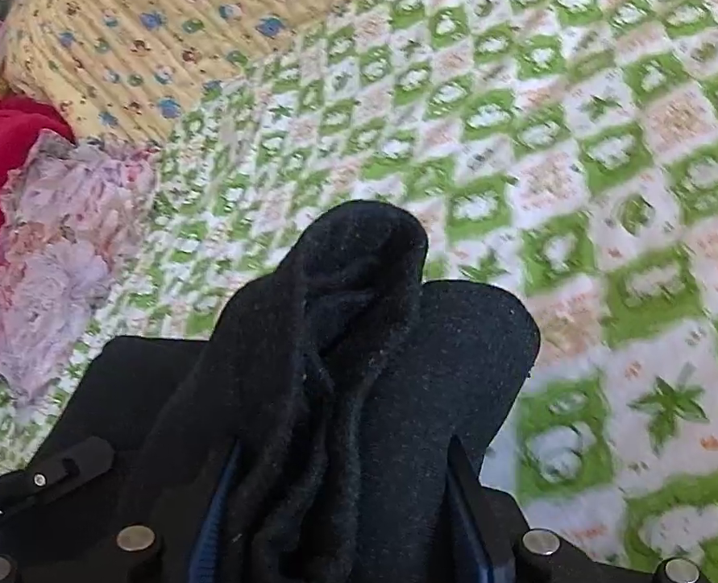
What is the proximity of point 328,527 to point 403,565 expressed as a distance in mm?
17

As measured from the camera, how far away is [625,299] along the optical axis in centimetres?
17.4

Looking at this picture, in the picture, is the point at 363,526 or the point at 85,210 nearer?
the point at 363,526

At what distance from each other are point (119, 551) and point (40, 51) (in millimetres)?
835

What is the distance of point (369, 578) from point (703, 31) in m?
0.33

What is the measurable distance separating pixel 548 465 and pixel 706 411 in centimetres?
5.9

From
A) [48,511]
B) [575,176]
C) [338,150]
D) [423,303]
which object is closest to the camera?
[423,303]

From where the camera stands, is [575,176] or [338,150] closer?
[575,176]

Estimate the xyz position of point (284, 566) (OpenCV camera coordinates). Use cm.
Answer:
(-1.5, 5.6, 8.9)

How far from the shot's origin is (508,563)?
7.0 cm

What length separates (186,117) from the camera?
0.65 meters

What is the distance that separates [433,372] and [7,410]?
0.72 m

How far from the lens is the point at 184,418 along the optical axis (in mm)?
123

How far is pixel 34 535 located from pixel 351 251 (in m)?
0.19

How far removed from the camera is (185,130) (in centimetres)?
64.9

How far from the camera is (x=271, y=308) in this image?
11.5 centimetres

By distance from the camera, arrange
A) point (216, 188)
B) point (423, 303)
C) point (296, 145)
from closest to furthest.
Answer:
1. point (423, 303)
2. point (296, 145)
3. point (216, 188)

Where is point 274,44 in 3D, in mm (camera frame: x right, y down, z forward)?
(-105, -319, 576)

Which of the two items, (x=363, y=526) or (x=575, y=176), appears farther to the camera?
(x=575, y=176)

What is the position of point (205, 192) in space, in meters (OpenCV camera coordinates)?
(-0.184, -0.120, 0.569)

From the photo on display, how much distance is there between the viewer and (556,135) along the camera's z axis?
0.867 feet

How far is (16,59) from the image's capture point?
2.099 ft

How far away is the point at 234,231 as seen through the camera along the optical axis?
45.2 cm
